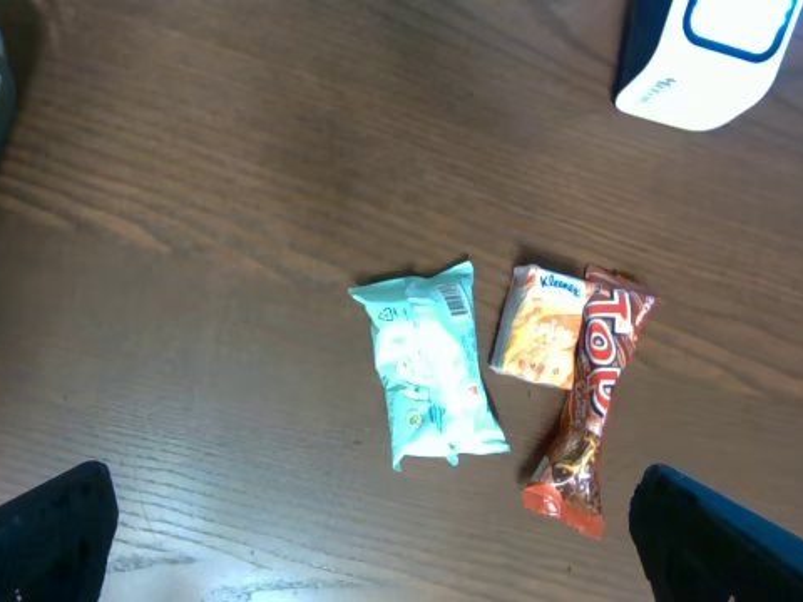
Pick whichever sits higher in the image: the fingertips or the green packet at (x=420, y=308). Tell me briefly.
In the image, the green packet at (x=420, y=308) appears higher than the fingertips.
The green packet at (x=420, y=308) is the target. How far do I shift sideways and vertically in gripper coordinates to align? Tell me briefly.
You'd move 3.1cm to the right and 7.9cm down.
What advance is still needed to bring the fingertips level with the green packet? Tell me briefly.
Roughly 22.9cm.
